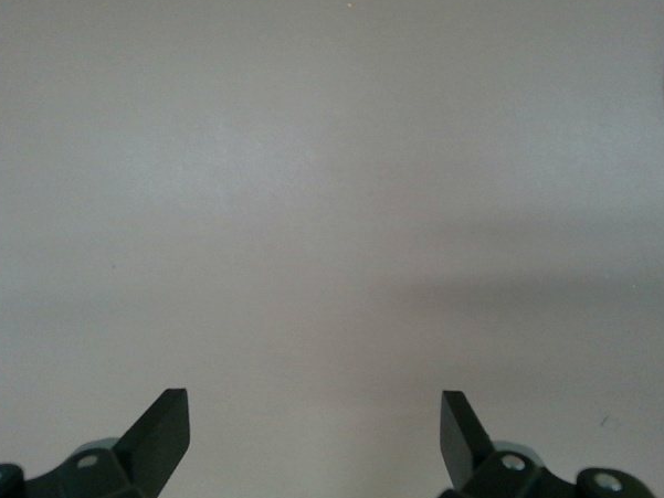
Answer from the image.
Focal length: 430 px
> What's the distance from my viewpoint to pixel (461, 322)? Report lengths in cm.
Maybe 60.2 cm.
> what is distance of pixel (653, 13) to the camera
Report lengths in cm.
About 53.4 cm.
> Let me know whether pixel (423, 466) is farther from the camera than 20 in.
yes
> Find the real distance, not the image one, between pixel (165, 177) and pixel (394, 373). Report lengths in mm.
Just about 432 mm.
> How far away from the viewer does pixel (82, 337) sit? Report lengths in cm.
Approximately 64.8 cm.
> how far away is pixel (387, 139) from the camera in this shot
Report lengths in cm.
About 57.7 cm from the camera.
